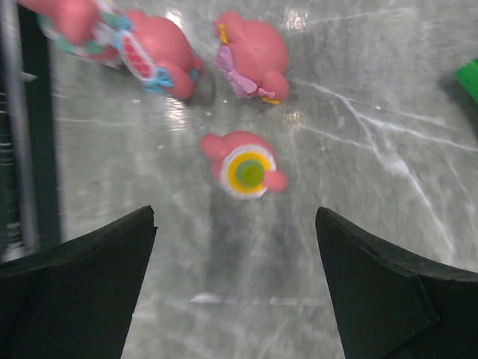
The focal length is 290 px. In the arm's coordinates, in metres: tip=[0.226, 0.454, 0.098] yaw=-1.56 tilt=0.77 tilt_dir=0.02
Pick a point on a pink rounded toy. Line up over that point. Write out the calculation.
Pink rounded toy: pixel (251, 56)
Where the gripper would land: (239, 190)
Offset right in the picture ≈ 0.009 m
Offset up in the picture ≈ 0.084 m
Picture right, in the arm's axes = (cos(yaw), sin(yaw)) = (cos(-1.56), sin(-1.56)) = (0.011, -1.000)
Picture up, in the arm's axes = (-sin(yaw), cos(yaw)) = (1.000, 0.011)
Move = offset right × picture right + offset up × picture up = 0.009 × (0.011, -1.000) + 0.084 × (1.000, 0.011) = (0.084, -0.008) m
New position = tip + move = (0.226, 0.454) + (0.084, -0.008) = (0.310, 0.446) m
Distance to move = √(0.084² + (-0.008)²) = 0.084 m
Lined up before the move (within 0.02 m)? 0.084 ≥ 0.02, so no
